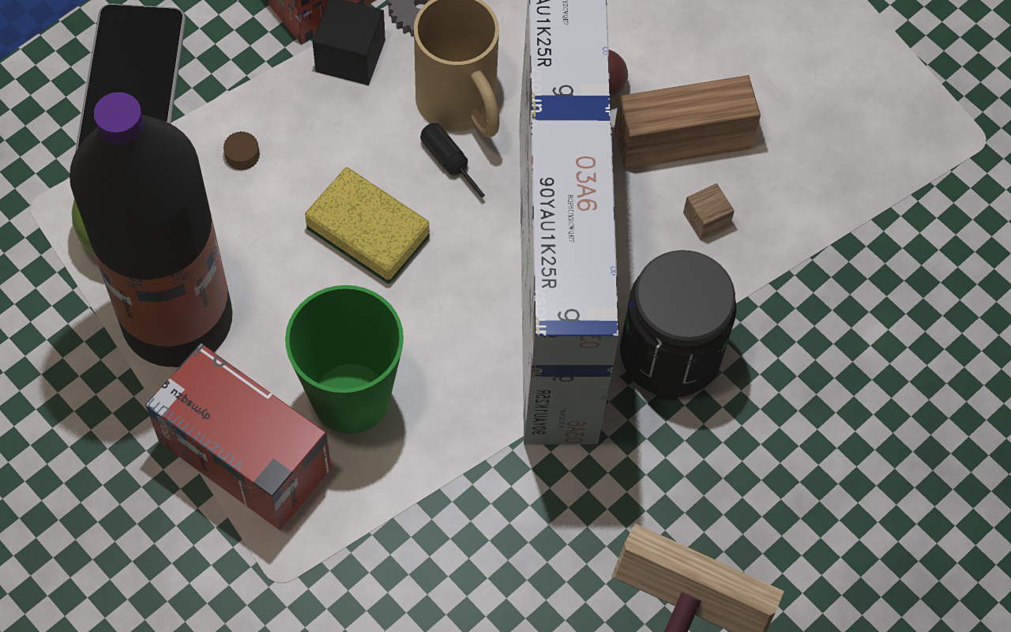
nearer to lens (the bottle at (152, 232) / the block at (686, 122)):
The bottle.
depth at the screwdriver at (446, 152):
1.60 m.
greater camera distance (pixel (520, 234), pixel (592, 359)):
Pixel (520, 234).
